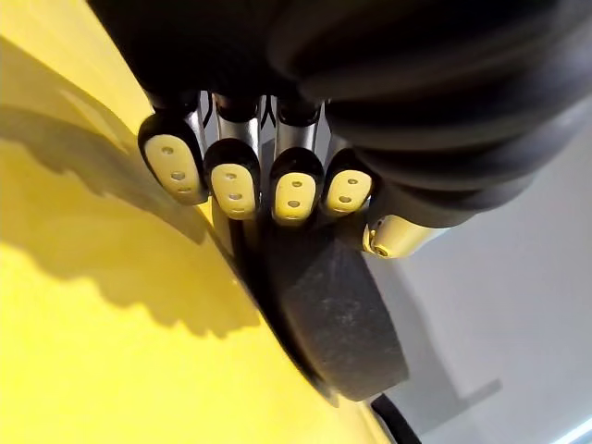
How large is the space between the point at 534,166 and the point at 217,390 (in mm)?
94

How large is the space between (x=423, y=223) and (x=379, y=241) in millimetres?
20

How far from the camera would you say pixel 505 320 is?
1.940 ft

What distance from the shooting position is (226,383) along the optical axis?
0.08 meters

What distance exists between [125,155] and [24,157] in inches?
1.90

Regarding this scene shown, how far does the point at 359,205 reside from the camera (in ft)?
0.35

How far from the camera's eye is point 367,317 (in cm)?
12.0

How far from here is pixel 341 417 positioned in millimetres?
132

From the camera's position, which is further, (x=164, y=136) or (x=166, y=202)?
(x=166, y=202)

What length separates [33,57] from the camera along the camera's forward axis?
0.10 meters

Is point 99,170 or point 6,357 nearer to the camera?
point 6,357

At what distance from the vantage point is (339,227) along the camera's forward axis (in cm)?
11.9

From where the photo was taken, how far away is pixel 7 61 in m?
0.09

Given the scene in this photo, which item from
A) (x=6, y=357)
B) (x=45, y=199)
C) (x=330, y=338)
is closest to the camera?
(x=6, y=357)

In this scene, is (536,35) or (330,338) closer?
(536,35)

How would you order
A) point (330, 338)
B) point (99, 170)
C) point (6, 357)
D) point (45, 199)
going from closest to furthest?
point (6, 357), point (45, 199), point (99, 170), point (330, 338)

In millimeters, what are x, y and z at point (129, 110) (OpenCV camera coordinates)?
(-95, -66, 152)

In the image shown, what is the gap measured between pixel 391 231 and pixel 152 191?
3.55 inches

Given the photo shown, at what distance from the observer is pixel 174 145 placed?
0.09 metres

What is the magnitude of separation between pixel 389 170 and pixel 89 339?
74 mm

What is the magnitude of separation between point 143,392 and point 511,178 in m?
0.09

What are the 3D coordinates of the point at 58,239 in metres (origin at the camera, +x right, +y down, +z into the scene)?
(-0.053, 0.002, 0.060)

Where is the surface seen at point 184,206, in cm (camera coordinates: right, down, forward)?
(-5.0, -1.0, 11.7)
